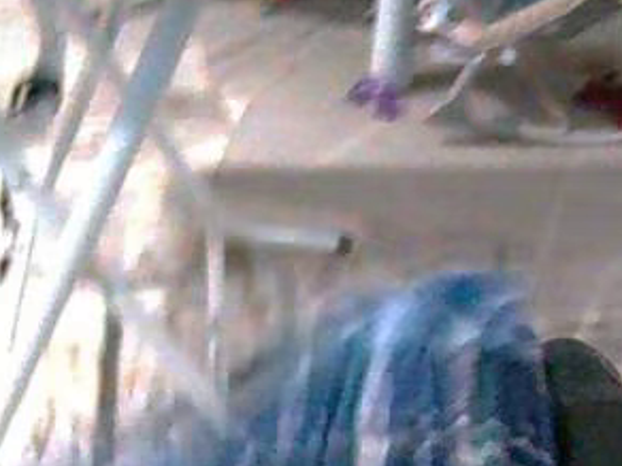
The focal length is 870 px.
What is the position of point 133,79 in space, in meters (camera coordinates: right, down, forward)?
(-0.122, -0.105, 0.643)

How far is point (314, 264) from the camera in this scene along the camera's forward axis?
1.240 m

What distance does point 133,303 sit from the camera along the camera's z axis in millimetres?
782

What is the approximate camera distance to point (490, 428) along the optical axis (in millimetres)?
69

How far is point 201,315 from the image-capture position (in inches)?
45.63

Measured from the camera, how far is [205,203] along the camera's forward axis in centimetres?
112.0

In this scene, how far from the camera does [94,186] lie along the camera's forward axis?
2.223 feet

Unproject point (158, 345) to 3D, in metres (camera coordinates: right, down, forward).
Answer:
(-0.136, 0.104, 0.801)

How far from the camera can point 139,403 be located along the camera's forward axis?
1042mm

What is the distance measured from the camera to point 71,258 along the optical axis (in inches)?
27.85

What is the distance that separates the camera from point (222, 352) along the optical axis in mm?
1101
